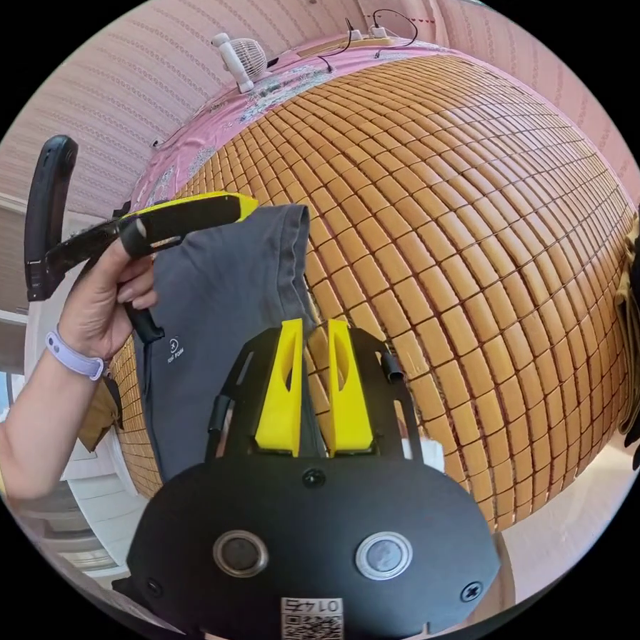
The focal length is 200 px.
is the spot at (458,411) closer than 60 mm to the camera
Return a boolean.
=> False
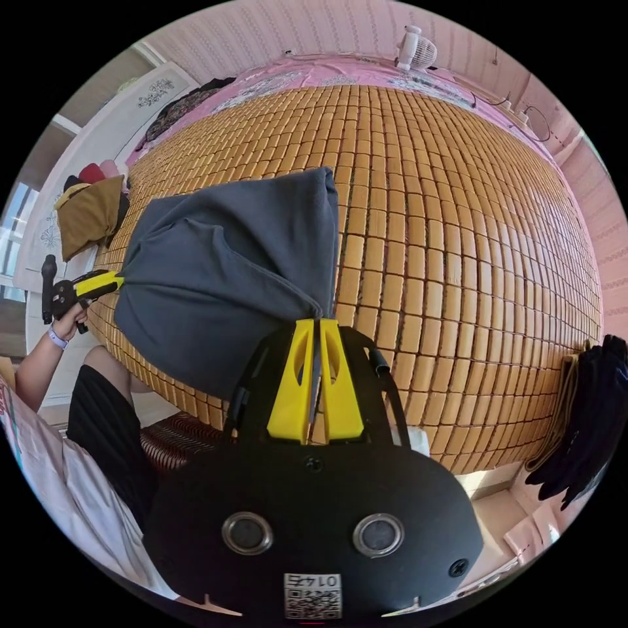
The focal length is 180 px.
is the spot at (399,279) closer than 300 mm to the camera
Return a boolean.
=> True
